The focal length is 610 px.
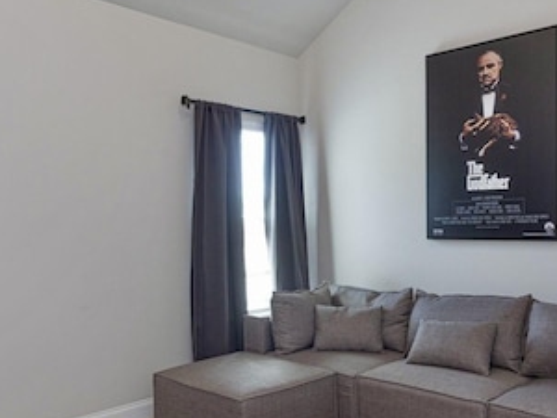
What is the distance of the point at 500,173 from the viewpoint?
12.2ft

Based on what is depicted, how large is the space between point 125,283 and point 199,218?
65cm

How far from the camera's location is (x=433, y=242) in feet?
13.5

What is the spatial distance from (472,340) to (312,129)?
2.18m

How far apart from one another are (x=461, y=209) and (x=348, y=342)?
1109 mm

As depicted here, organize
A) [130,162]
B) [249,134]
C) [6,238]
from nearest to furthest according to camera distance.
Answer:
[6,238], [130,162], [249,134]

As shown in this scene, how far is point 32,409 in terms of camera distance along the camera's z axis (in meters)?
3.26

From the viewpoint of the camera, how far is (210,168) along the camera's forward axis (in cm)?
408

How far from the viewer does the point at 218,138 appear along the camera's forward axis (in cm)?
414

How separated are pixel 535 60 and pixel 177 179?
2291 millimetres

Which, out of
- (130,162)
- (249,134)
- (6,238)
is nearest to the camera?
(6,238)

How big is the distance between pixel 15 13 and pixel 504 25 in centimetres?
284

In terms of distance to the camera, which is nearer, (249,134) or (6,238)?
(6,238)

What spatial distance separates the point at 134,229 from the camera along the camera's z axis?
376 cm

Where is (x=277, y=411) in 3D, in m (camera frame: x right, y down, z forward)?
(-0.01, 1.04, 3.11)

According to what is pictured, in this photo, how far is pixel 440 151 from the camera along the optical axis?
3.99 metres

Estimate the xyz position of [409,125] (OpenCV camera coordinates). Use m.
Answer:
(0.89, -0.57, 4.23)

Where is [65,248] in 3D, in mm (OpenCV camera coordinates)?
(-1220, 224, 3421)

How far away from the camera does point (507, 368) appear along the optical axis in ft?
11.1

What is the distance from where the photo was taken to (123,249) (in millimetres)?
3703

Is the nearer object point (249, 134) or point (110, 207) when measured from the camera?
point (110, 207)

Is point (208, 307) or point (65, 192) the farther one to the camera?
point (208, 307)

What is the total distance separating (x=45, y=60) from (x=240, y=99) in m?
1.50
